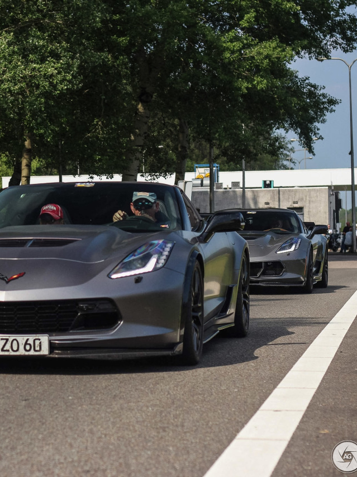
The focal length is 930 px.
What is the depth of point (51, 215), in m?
7.424
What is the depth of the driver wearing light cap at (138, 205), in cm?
746.1
